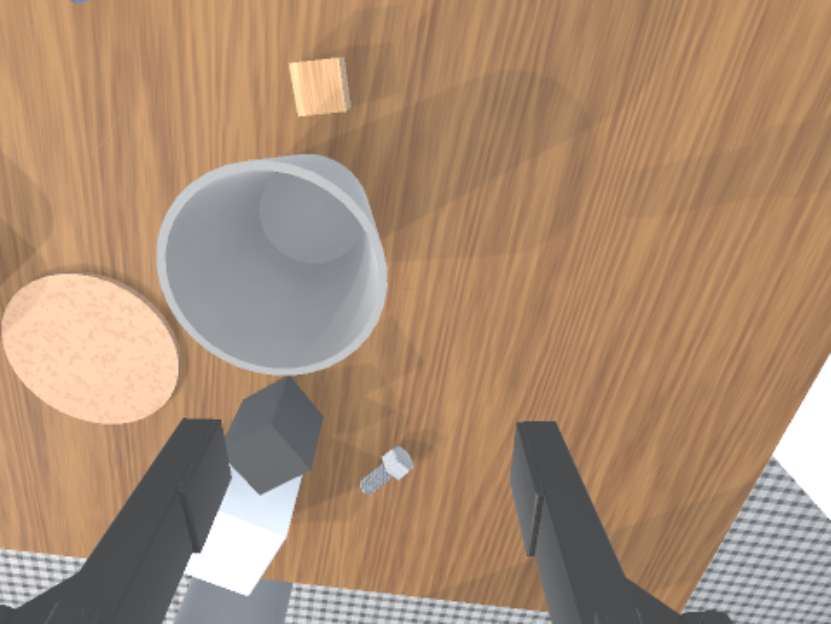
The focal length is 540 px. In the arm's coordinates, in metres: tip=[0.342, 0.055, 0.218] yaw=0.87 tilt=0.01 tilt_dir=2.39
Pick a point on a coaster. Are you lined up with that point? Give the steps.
Coaster: pixel (90, 347)
Going straight down, the gripper lands at: (388, 262)
Error right in the picture ≈ -0.157 m
Error up in the picture ≈ -0.047 m
Picture right, in the arm's axes = (cos(yaw), sin(yaw)) = (cos(0.87), sin(0.87)) = (0.645, 0.764)
Picture up, in the arm's axes = (-sin(yaw), cos(yaw)) = (-0.764, 0.645)
Move = error right * picture right + error up * picture up = -0.157 * (0.645, 0.764) + (-0.047) * (-0.764, 0.645) = (-0.065, -0.150) m
Target = tip + move = (0.342, 0.055) + (-0.065, -0.150) = (0.277, -0.095) m
Distance to move = sqrt((-0.065)^2 + (-0.150)^2) = 0.163 m
Lined up (within 0.02 m)? 0.163 >= 0.02, so no
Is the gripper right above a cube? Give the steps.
Cube: pixel (321, 85)
Going straight down, the gripper lands at: (388, 262)
Error right in the picture ≈ -0.025 m
Error up in the picture ≈ 0.081 m
Picture right, in the arm's axes = (cos(yaw), sin(yaw)) = (cos(0.87), sin(0.87)) = (0.645, 0.764)
Picture up, in the arm's axes = (-sin(yaw), cos(yaw)) = (-0.764, 0.645)
Move = error right * picture right + error up * picture up = -0.025 * (0.645, 0.764) + 0.081 * (-0.764, 0.645) = (-0.078, 0.033) m
Target = tip + move = (0.342, 0.055) + (-0.078, 0.033) = (0.264, 0.088) m
Distance to move = sqrt((-0.078)^2 + 0.033^2) = 0.085 m
Lined up (within 0.02 m)? 0.085 >= 0.02, so no
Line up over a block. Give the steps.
Block: pixel (274, 435)
Going straight down, the gripper lands at: (388, 262)
Error right in the picture ≈ -0.054 m
Error up in the picture ≈ -0.071 m
Picture right, in the arm's axes = (cos(yaw), sin(yaw)) = (cos(0.87), sin(0.87)) = (0.645, 0.764)
Picture up, in the arm's axes = (-sin(yaw), cos(yaw)) = (-0.764, 0.645)
Move = error right * picture right + error up * picture up = -0.054 * (0.645, 0.764) + (-0.071) * (-0.764, 0.645) = (0.019, -0.087) m
Target = tip + move = (0.342, 0.055) + (0.019, -0.087) = (0.361, -0.032) m
Distance to move = sqrt(0.019^2 + (-0.087)^2) = 0.089 m
Lined up already (within 0.02 m)? 0.089 >= 0.02, so no
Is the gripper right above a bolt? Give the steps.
Bolt: pixel (390, 467)
Going straight down, the gripper lands at: (388, 262)
Error right in the picture ≈ 0.000 m
Error up in the picture ≈ -0.115 m
Picture right, in the arm's axes = (cos(yaw), sin(yaw)) = (cos(0.87), sin(0.87)) = (0.645, 0.764)
Picture up, in the arm's axes = (-sin(yaw), cos(yaw)) = (-0.764, 0.645)
Move = error right * picture right + error up * picture up = 0.000 * (0.645, 0.764) + (-0.115) * (-0.764, 0.645) = (0.088, -0.074) m
Target = tip + move = (0.342, 0.055) + (0.088, -0.074) = (0.430, -0.019) m
Distance to move = sqrt(0.088^2 + (-0.074)^2) = 0.115 m
Lined up (within 0.02 m)? 0.115 >= 0.02, so no
